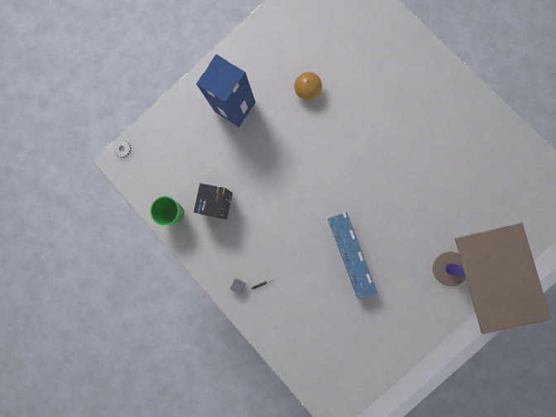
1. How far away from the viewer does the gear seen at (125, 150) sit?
~1117 millimeters
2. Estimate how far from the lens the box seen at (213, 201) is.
~1006 millimeters
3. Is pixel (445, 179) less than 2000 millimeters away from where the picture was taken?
yes
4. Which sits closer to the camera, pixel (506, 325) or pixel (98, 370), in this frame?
pixel (506, 325)
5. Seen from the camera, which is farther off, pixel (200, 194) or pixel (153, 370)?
pixel (153, 370)
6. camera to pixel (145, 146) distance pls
~1123 millimeters
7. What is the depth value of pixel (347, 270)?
~1069 millimeters
